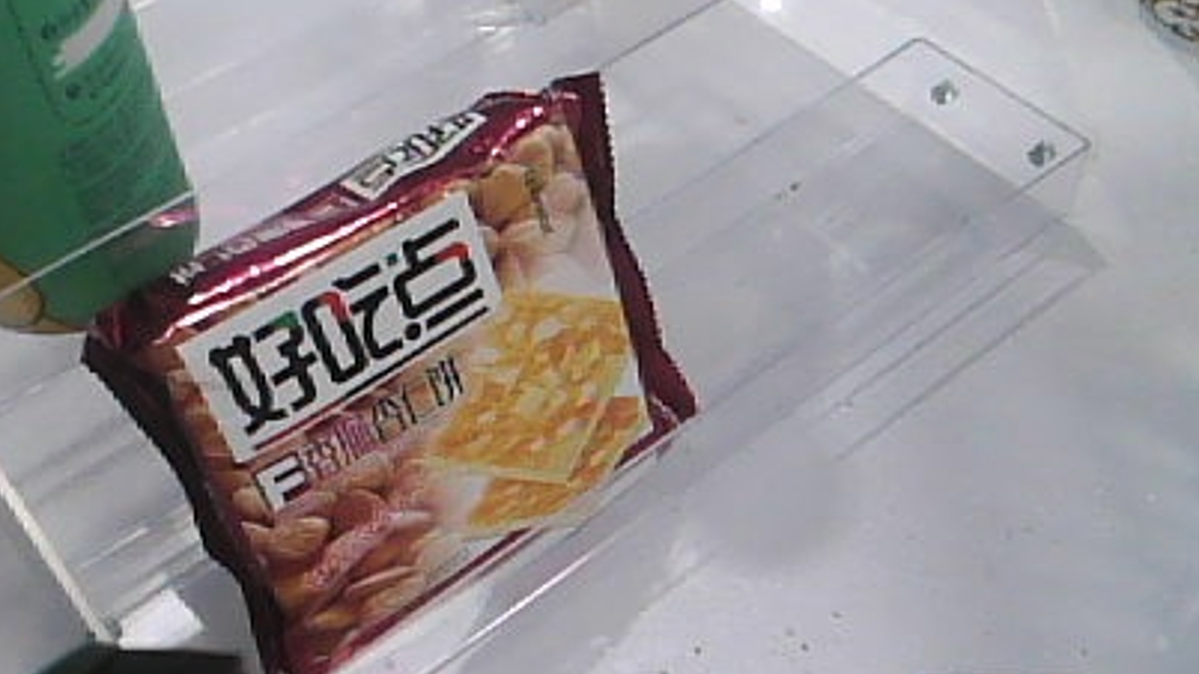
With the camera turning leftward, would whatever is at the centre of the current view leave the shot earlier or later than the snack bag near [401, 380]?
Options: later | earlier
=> earlier
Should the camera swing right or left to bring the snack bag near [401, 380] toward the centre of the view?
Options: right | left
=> left
